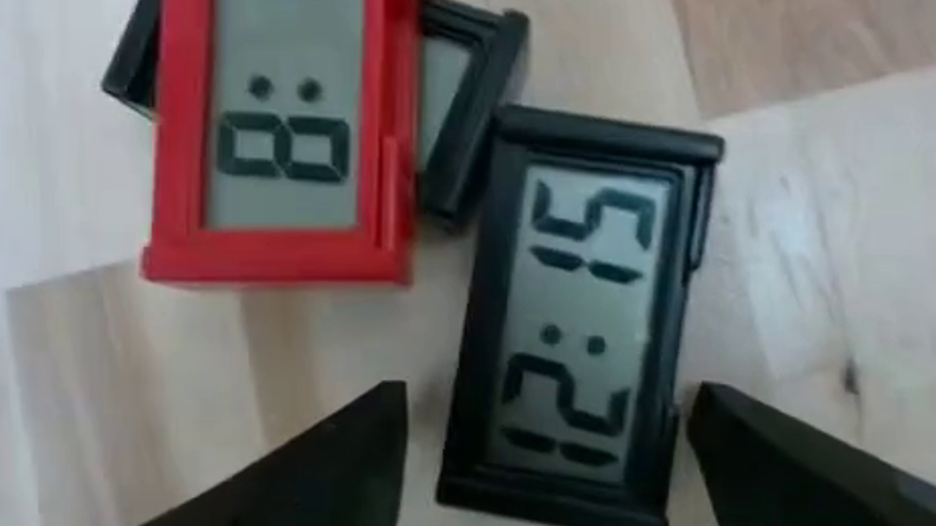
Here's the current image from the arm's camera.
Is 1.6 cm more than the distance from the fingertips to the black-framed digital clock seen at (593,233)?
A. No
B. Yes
A
